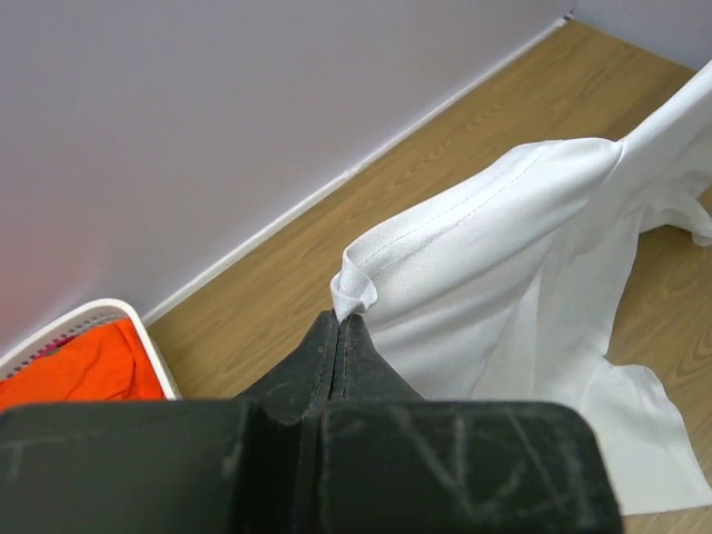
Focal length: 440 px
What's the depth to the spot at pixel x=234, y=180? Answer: That's 59.7 centimeters.
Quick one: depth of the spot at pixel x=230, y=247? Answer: That's 67.9 centimeters.
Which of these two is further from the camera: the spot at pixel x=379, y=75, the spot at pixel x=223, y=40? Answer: the spot at pixel x=379, y=75
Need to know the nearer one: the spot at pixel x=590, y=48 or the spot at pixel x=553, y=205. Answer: The spot at pixel x=553, y=205 is nearer the lens.
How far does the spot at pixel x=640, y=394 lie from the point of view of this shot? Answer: It's roughly 48.3 centimeters from the lens.
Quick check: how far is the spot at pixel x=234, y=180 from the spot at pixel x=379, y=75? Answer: 26.3 centimeters
